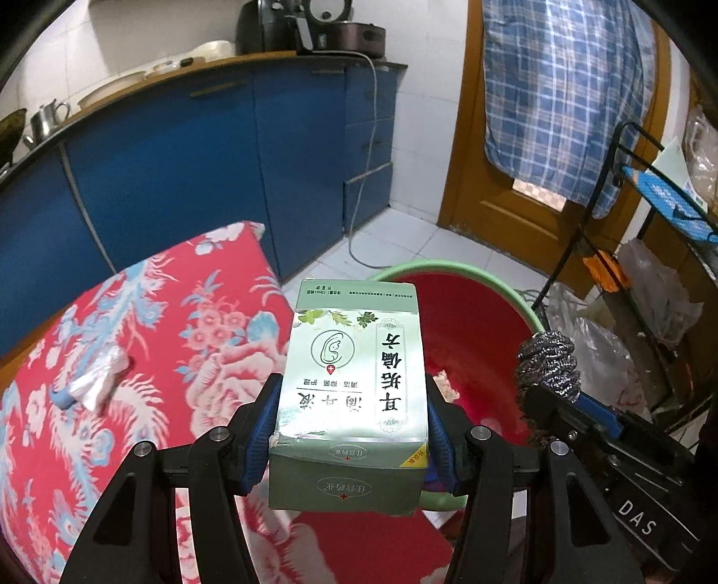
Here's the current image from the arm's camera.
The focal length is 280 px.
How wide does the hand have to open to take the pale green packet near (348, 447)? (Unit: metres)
0.055 metres.

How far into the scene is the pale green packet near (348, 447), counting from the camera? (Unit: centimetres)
8.7 centimetres.

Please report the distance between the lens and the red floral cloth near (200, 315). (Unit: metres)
0.233 metres.

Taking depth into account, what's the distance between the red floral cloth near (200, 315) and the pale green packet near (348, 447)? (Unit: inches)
8.2 inches.

